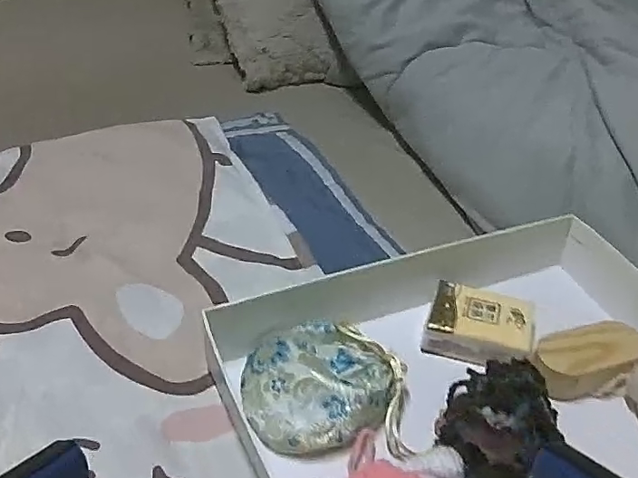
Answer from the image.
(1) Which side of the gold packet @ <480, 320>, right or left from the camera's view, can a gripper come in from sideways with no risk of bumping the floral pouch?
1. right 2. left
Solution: 1
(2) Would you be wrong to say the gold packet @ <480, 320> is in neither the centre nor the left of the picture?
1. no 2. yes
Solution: 1
